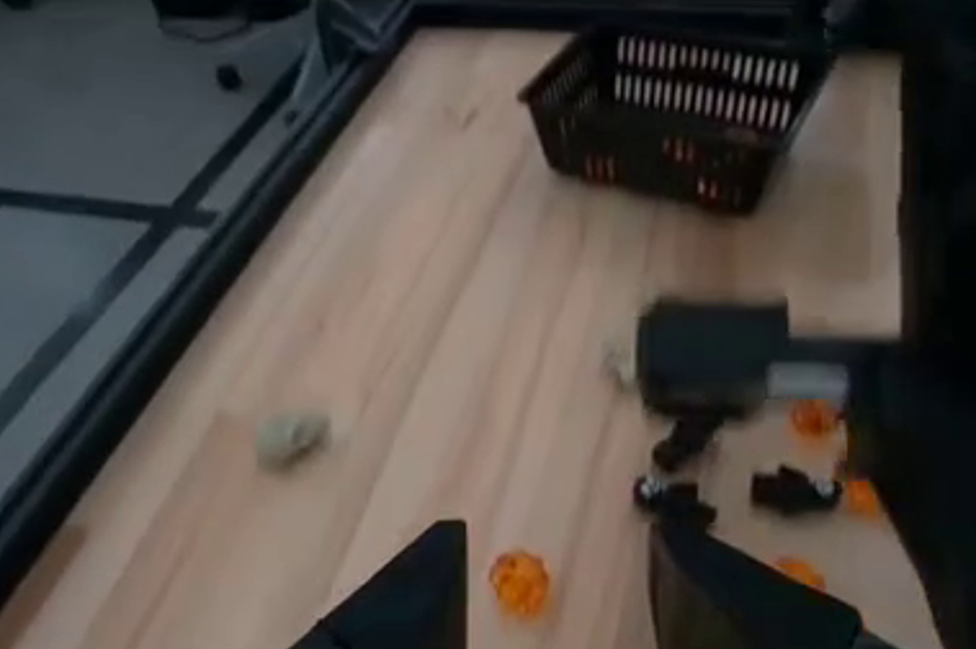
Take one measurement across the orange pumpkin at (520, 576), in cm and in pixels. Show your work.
Physical span: about 2.4 cm
Endpoints: (520, 552), (520, 616)
Span in the image = 616 - 552 = 64 px
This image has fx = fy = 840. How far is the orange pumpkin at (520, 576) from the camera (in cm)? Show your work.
Distance = focal length * physical span / span in the image = 840 * 2.4 / 64 = 31.5 cm
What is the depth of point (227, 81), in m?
2.427
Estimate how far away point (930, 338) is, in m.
0.184
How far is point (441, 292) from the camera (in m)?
0.451
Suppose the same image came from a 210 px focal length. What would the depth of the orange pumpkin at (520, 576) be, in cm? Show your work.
Distance = focal length * physical span / span in the image = 210 * 2.4 / 64 = 7.9 cm
